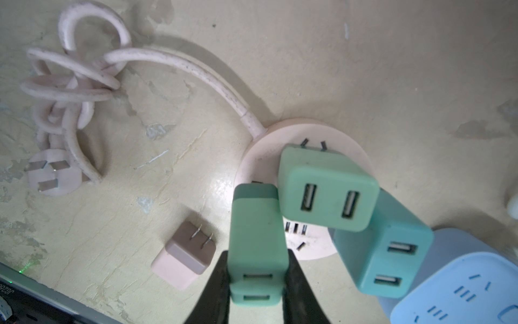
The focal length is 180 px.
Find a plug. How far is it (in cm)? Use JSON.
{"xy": [258, 262], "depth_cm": 7.3}
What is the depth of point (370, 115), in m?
0.137
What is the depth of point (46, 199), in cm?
18.6
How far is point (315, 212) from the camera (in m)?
0.080
